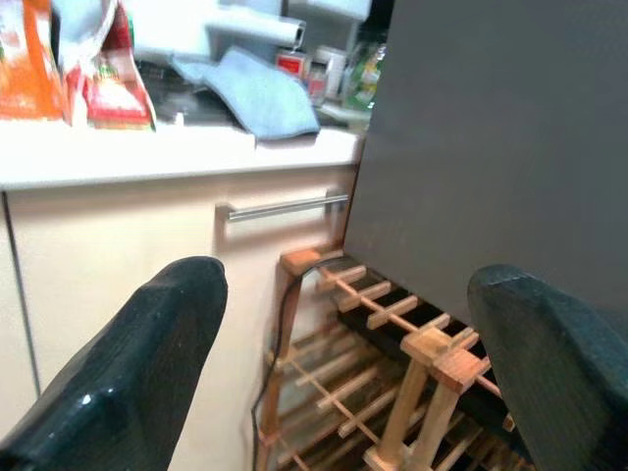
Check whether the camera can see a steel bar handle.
yes

